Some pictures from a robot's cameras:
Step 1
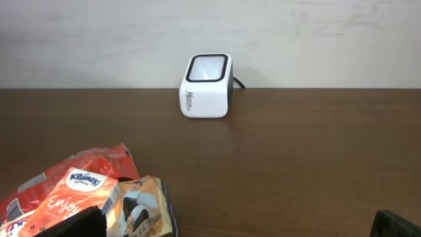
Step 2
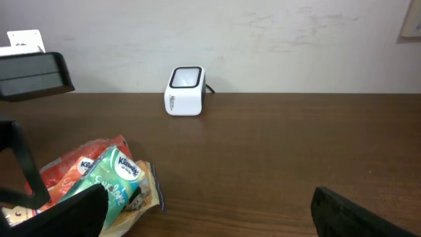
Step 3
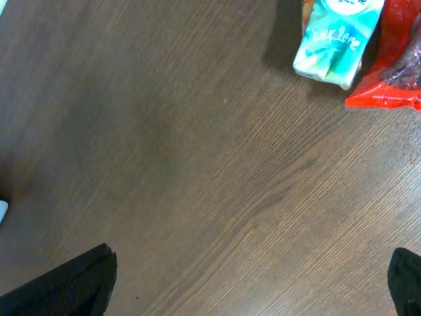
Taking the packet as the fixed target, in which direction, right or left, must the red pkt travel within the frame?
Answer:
Left
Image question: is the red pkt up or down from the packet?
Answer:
Down
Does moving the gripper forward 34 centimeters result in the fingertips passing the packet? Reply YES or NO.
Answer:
YES
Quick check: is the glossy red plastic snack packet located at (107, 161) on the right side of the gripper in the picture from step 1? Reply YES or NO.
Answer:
NO
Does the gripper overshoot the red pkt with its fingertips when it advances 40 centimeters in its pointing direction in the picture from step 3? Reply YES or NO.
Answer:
YES
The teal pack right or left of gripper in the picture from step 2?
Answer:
Left
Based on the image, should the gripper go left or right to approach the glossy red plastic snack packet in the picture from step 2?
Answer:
Left
